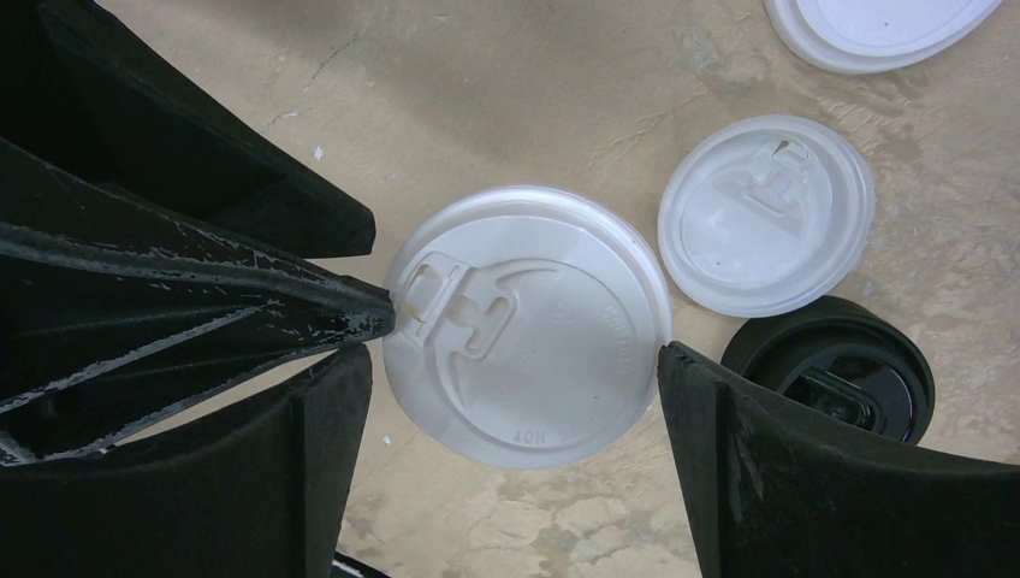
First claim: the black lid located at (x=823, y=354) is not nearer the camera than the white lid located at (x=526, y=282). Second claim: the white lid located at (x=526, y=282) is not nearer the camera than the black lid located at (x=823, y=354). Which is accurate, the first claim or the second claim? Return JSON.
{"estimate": "the first claim"}
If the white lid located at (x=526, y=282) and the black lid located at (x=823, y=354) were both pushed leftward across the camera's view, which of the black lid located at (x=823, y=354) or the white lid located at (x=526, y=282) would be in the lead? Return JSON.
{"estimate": "the white lid"}
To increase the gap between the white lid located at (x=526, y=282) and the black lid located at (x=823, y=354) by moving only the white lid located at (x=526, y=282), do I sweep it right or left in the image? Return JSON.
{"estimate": "left"}
